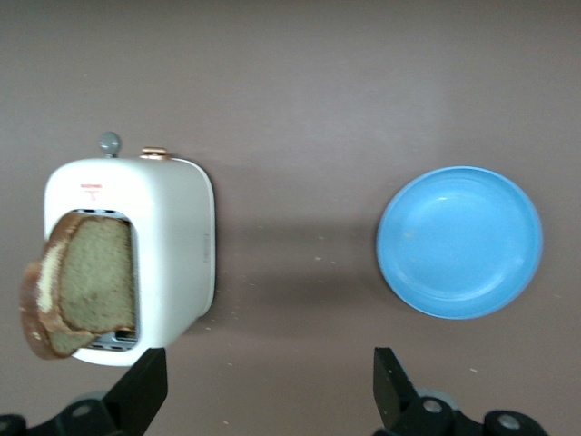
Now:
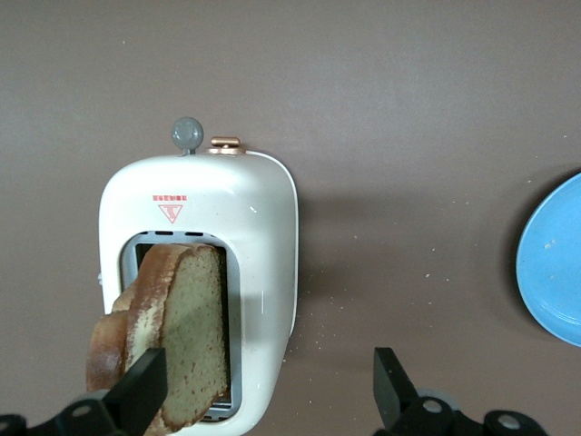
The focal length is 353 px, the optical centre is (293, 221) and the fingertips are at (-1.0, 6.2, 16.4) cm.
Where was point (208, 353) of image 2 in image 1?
[112, 292]
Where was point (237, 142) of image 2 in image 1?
[164, 151]
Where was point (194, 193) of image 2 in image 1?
[108, 183]
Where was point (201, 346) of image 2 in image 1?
[105, 285]
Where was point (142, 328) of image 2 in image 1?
[50, 258]
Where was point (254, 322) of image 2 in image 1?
[149, 274]
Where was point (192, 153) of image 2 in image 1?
[114, 157]
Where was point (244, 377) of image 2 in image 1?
[142, 315]
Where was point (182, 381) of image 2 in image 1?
[80, 299]
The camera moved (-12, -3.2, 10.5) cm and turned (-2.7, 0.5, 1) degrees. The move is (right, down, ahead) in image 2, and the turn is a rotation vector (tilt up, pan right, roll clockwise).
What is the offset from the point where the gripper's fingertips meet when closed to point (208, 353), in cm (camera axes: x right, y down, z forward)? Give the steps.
In image 1: (112, 292)
Lens distortion: small
With the camera's turn undone = (112, 292) rotated by (2.7, -0.5, -1) degrees = (111, 278)
Shift in x = 111 - 208 = -97 px
Pixels from centre = 111 - 293 = -182 px
Depth = (focal length · move right - pixels from centre · move ahead) / shift = (353 · (-12) - (-182) · 10.5) / (-97) = (-4236 - (-1911)) / (-97) = -2325 / (-97) = 24.0 cm
Right of the camera = (x - centre x) · depth / focal length = (208 - 293) · 24.0 / 353 = -5.8 cm
Down from the camera = (y - centre y) · depth / focal length = (353 - 221) · 24.0 / 353 = 9.0 cm
From the fingertips = (right, down, depth) - fingertips = (-5.8, 9.0, 24.0) - (-1.0, 6.2, 16.4) = (-4.8, 2.8, 7.6) cm
Would closing now pinch that exact spot? no
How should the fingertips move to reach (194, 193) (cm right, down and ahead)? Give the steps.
In image 1: (108, 183)
Lens distortion: small
With the camera's turn undone = (108, 183) rotated by (2.7, -0.5, -1) degrees = (102, 169)
Shift in x = 102 - 194 = -92 px
Pixels from centre = 102 - 293 = -191 px
Depth = (focal length · move right - pixels from centre · move ahead) / shift = (353 · (-12) - (-191) · 10.5) / (-92) = (-4236 - (-2005.5)) / (-92) = -2230.5 / (-92) = 24.2 cm
Right of the camera = (x - centre x) · depth / focal length = (194 - 293) · 24.2 / 353 = -6.8 cm
Down from the camera = (y - centre y) · depth / focal length = (193 - 221) · 24.2 / 353 = -1.9 cm
From the fingertips = (right, down, depth) - fingertips = (-6.8, -1.9, 24.2) - (-1.0, 6.2, 16.4) = (-5.8, -8.1, 7.8) cm
Would closing now pinch that exact spot? no
